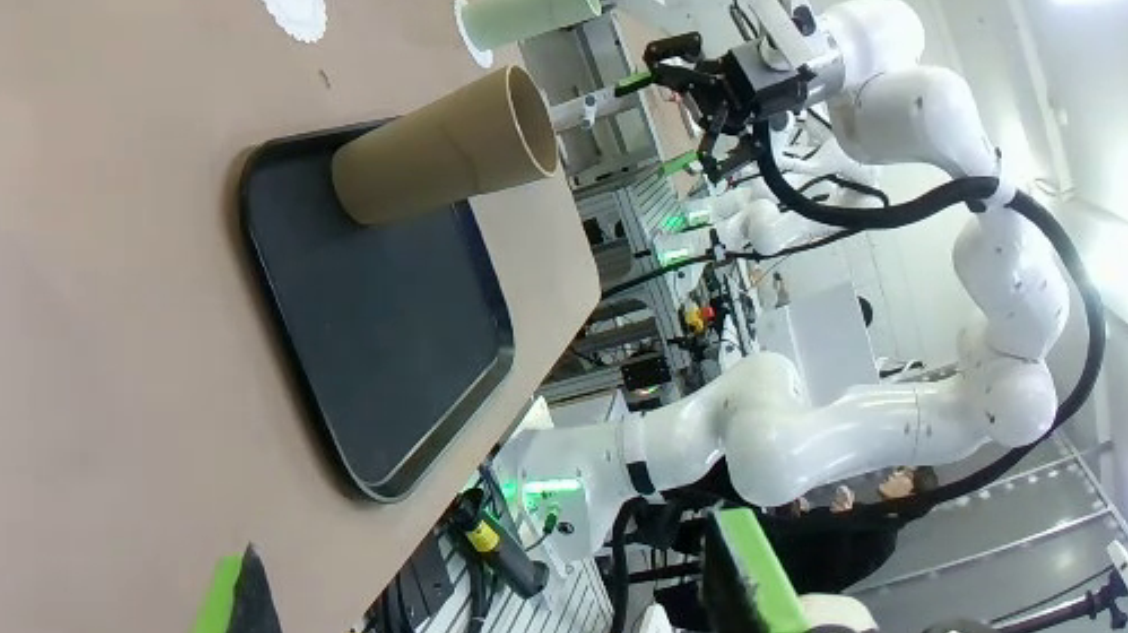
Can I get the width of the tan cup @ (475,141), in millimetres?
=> 71 millimetres
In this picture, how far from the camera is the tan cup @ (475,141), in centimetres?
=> 55.2 centimetres
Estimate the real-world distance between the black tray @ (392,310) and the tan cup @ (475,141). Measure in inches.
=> 6.5 inches
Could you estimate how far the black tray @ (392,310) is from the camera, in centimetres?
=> 64.1 centimetres
